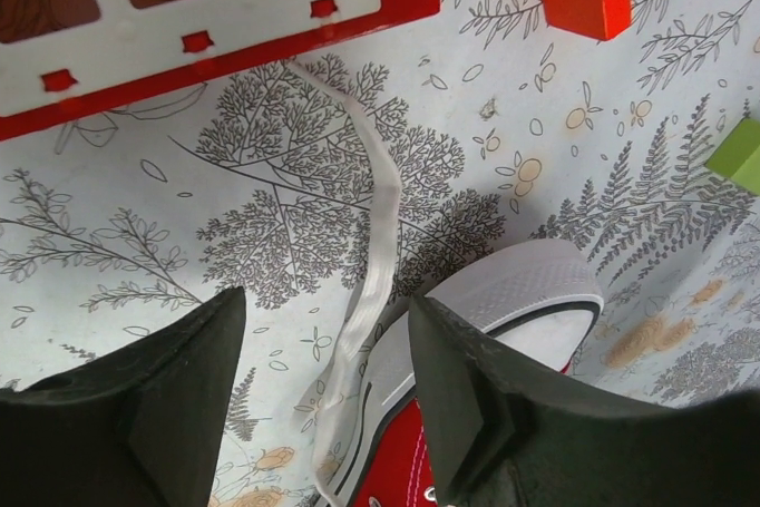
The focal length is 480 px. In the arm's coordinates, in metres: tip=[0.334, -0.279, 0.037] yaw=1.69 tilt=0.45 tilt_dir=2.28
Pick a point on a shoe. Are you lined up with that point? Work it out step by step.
Shoe: at (526, 294)
Where the gripper would land: (300, 259)
Gap right in the picture ≈ 0.064 m
Gap up in the picture ≈ -0.003 m
Picture right, in the arm's axes = (cos(yaw), sin(yaw)) = (cos(1.69), sin(1.69)) = (-0.119, 0.993)
Picture up, in the arm's axes = (-sin(yaw), cos(yaw)) = (-0.993, -0.119)
Move = gap right * picture right + gap up * picture up = 0.064 * (-0.119, 0.993) + (-0.003) * (-0.993, -0.119) = (-0.005, 0.064) m
Goal = tip + move = (0.334, -0.279) + (-0.005, 0.064) = (0.329, -0.215) m
Length of the move = sqrt((-0.005)^2 + 0.064^2) = 0.064 m
Lined up (within 0.02 m)? 0.064 >= 0.02, so no
